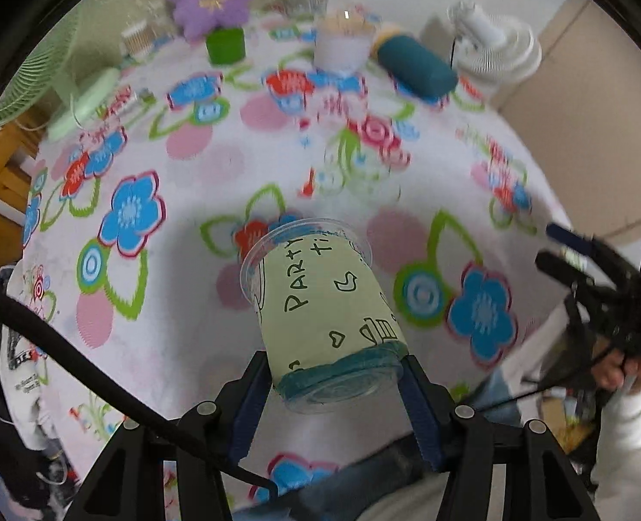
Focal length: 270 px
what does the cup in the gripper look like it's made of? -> it looks like clear plastic with a paper label or sleeve around it.
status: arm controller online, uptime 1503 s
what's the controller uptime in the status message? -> 1503 s
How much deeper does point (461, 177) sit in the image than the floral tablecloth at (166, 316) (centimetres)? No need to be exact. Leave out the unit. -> 6
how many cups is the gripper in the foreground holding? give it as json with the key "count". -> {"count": 1}
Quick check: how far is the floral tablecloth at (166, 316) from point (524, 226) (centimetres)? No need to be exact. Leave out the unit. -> 37
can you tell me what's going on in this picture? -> a black gripper is holding a clear plastic cup with a pale yellow label over a table covered in a colorful floral tablecloth, with small fans and other items around the far edge.
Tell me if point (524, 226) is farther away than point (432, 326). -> Yes.
